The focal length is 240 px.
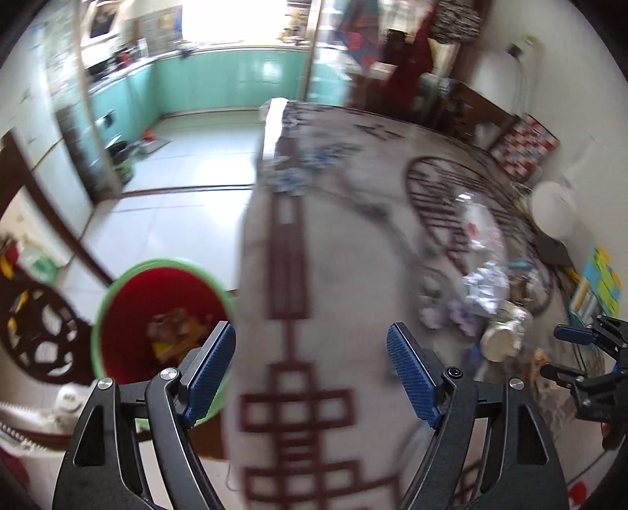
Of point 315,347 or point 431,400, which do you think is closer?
point 431,400

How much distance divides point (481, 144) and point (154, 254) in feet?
5.394

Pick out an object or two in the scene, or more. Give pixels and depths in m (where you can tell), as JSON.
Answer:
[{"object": "wooden bench", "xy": [479, 114], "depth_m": 0.718}, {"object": "white balloon-like ball", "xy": [554, 210]}, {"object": "red liner", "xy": [141, 294], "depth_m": 0.325}, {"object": "dark carved chair", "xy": [43, 334]}, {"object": "white cup", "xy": [501, 341], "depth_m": 0.200}, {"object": "cloth-covered table", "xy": [334, 275], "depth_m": 0.261}]

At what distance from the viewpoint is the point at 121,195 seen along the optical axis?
4.104ft

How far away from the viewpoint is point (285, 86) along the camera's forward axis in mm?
1985

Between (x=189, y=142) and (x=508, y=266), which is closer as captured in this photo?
(x=508, y=266)

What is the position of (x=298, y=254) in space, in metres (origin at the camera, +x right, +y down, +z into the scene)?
(-0.012, -0.004, 0.270)

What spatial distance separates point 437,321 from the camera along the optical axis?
9.61 inches

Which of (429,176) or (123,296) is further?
(429,176)

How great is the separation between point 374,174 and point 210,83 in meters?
2.413

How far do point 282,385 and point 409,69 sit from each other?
46.13 inches

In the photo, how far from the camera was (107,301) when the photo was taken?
0.877ft

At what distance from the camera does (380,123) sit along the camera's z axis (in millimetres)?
560

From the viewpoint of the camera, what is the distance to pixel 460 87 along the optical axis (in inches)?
29.80

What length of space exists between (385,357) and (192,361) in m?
0.190

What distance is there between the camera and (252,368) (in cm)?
19.3

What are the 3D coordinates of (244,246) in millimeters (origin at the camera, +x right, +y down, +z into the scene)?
(-78, -14, 279)

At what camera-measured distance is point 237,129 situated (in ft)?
6.113
